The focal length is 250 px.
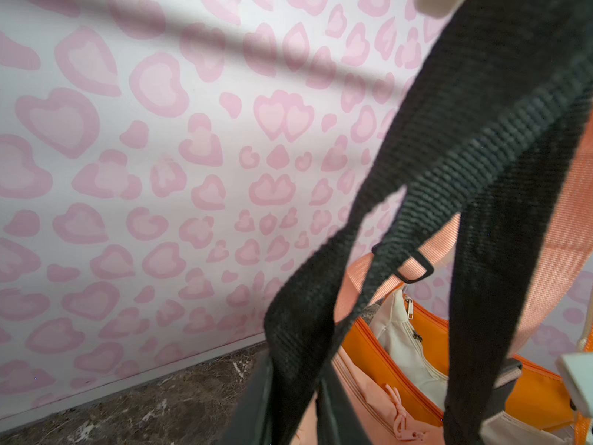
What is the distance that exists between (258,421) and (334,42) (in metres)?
0.50

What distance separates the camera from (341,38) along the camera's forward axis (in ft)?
1.40

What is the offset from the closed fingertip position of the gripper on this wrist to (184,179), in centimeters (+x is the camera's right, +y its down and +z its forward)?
(-17.9, -11.5, 30.2)

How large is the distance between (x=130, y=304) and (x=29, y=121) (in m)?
0.29

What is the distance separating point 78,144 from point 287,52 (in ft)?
1.04

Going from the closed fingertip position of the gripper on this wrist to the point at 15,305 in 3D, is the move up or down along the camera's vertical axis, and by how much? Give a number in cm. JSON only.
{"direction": "down", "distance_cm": 6.0}

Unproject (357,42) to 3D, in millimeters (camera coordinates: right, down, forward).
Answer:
(109, -300, 445)

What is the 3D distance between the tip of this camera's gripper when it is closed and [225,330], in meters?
0.56

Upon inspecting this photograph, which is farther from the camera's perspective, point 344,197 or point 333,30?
point 344,197

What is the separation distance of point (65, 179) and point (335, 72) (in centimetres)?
44.1

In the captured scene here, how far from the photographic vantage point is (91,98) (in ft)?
0.98

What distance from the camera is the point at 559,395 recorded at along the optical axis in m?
0.35

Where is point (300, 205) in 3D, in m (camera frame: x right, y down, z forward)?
(0.007, -0.034, 0.544)

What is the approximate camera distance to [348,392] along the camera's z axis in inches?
13.17

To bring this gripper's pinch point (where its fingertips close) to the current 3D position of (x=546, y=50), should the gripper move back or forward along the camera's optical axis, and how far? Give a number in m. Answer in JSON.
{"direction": "back", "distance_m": 0.043}

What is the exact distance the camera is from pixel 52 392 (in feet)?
1.44

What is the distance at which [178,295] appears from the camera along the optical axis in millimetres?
484

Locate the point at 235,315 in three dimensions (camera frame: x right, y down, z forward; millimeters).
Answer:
(-144, 205, 588)

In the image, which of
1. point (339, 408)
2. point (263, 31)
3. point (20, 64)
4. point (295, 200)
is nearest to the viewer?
point (339, 408)

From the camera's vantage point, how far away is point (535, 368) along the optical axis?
36.9cm

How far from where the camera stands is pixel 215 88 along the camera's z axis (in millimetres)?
364

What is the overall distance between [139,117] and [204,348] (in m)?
0.48

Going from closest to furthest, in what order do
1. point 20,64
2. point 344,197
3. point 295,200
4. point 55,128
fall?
1. point 20,64
2. point 55,128
3. point 295,200
4. point 344,197

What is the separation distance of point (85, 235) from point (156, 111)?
19.8 centimetres

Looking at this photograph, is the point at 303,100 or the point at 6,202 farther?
the point at 303,100

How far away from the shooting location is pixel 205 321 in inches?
21.60

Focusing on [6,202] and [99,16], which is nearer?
[99,16]
